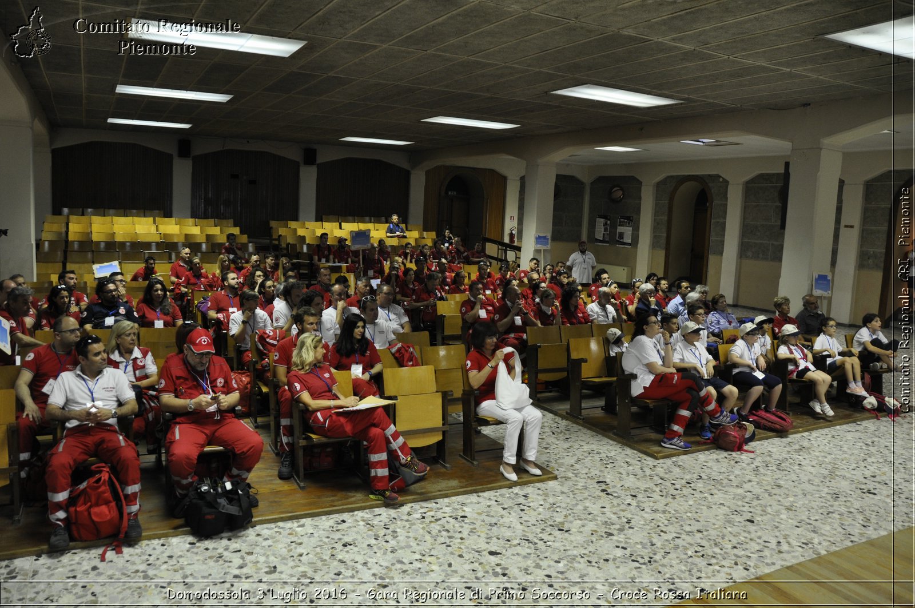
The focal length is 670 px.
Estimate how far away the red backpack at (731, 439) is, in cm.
607.4
